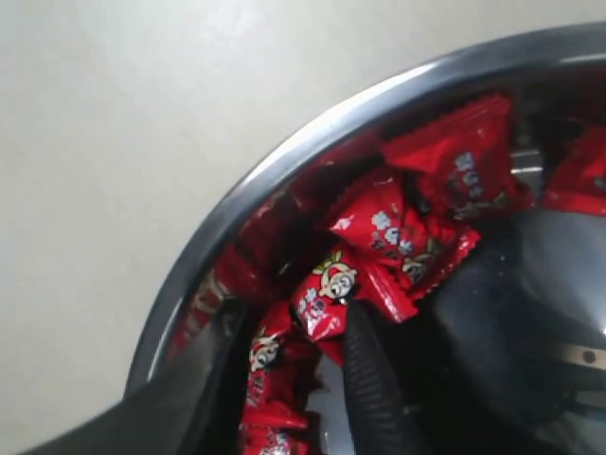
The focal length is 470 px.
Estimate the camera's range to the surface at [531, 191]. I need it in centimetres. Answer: 12.1 cm
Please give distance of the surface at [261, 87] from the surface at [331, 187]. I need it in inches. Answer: 2.0 in
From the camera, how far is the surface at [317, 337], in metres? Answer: 0.124 m
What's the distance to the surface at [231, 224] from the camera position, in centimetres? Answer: 11.6 cm
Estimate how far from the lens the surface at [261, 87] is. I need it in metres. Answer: 0.155 m
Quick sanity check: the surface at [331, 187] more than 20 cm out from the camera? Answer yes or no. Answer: no
